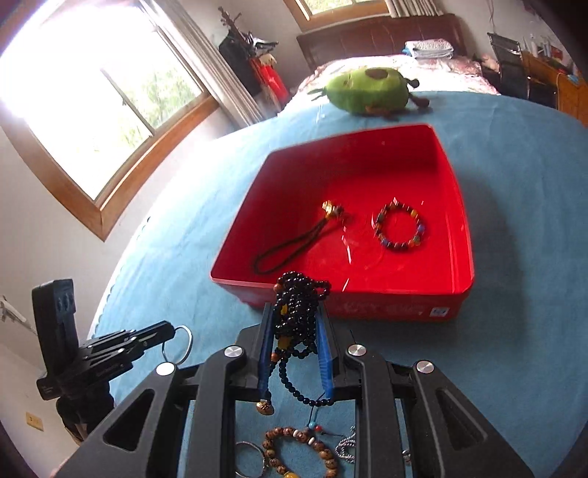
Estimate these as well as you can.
- depth at point <176, 185>: 27.4 inches
- depth of point <194, 206>: 20.1 inches
- farther item, point <414, 207> vs point <106, 216>: Point <106, 216>
- sensor-to-point <300, 160> distance: 13.1 inches
- viewer distance to point <363, 113>: 15.8 inches
- point <351, 272> to point <414, 207> straight line: 4.5 inches
- point <351, 272> depth: 9.3 inches
